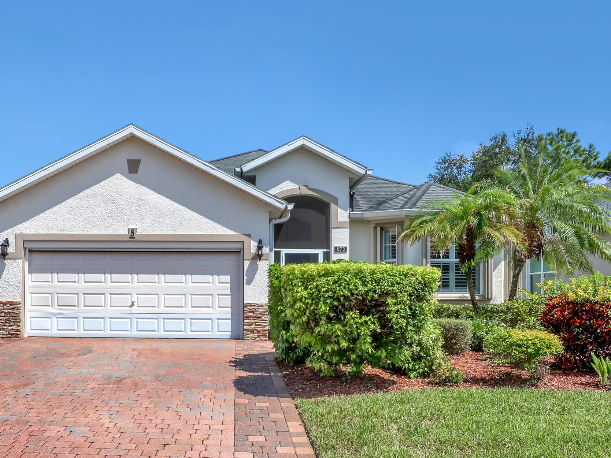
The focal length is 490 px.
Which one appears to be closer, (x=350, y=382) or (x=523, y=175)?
(x=350, y=382)

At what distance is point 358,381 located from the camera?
7364mm

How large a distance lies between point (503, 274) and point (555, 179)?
325 cm

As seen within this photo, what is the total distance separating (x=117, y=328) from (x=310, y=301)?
277 inches

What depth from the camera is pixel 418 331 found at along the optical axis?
23.6 ft

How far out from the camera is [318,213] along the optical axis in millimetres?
16652

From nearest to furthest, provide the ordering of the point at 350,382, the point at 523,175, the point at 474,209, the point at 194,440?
1. the point at 194,440
2. the point at 350,382
3. the point at 474,209
4. the point at 523,175

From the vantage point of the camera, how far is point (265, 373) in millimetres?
8242

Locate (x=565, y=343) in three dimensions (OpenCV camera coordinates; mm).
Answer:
(4126, 1912, 8587)

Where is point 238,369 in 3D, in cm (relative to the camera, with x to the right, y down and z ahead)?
(-123, 254, 850)

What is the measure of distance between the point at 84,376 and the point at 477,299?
12846mm

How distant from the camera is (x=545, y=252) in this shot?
52.5 feet

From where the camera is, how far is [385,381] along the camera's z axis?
24.3 feet

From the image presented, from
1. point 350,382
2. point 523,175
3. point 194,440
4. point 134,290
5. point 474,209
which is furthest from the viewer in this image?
point 523,175

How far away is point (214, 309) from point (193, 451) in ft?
26.5

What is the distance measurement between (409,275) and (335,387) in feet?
6.31

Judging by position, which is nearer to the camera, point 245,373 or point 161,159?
point 245,373

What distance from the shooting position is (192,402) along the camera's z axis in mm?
6194

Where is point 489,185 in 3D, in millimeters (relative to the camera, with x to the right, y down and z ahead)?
(6106, -1383, 18337)

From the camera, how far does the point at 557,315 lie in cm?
871

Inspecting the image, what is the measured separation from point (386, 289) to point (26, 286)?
962 centimetres

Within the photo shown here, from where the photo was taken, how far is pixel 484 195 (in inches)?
570
